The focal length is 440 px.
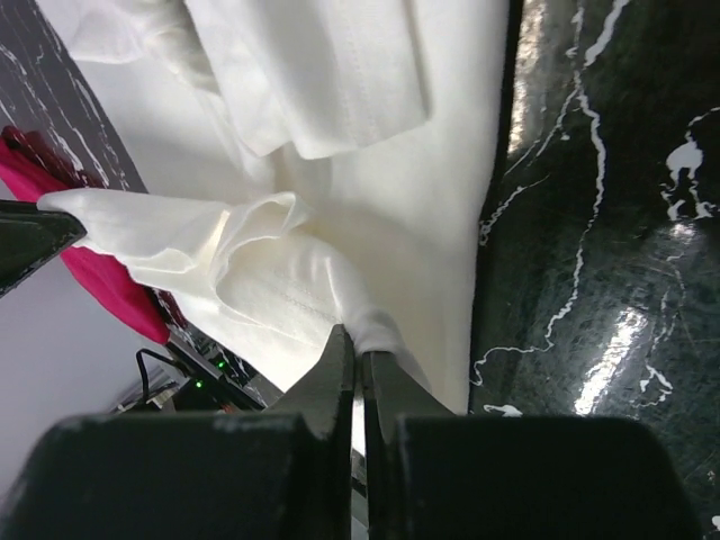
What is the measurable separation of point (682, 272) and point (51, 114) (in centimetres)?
42.5

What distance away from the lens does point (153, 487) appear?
0.031 metres

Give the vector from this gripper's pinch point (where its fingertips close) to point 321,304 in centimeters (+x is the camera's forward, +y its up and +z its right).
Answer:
(0.6, 0.9, -1.3)

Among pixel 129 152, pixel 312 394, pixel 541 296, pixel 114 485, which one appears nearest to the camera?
pixel 114 485

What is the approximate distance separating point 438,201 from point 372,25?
5.4 cm

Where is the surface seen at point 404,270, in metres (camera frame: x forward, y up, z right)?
(0.171, 0.002, 0.015)

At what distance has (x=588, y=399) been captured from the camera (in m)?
0.156

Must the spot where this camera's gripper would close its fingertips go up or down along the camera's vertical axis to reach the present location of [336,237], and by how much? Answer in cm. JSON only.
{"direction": "up", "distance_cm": 3.5}

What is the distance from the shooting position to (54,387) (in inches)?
30.23

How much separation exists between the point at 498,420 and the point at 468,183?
10.4cm

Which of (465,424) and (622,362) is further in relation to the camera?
(622,362)

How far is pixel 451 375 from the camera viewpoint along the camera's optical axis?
19.4 cm

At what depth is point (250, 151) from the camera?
163 mm

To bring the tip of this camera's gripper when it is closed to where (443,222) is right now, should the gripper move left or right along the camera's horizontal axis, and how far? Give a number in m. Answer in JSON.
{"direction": "right", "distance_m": 0.028}

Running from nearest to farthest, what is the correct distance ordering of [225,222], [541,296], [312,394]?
1. [312,394]
2. [541,296]
3. [225,222]

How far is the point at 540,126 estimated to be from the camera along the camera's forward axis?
106 millimetres

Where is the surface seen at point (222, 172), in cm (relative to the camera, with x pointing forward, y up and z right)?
(21.0, 4.9, -6.8)

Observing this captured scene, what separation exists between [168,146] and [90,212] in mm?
52

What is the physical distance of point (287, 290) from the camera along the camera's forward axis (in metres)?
0.167

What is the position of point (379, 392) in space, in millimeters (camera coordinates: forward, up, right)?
(87, -23, 3)

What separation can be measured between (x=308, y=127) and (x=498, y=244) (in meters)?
0.069

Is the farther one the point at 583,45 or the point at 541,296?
the point at 541,296

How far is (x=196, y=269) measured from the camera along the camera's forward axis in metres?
0.201

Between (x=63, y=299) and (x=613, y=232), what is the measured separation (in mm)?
825

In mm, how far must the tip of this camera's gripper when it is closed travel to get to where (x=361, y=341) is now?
27

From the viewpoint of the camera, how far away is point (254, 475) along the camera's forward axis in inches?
1.23

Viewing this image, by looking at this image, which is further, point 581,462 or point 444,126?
point 444,126
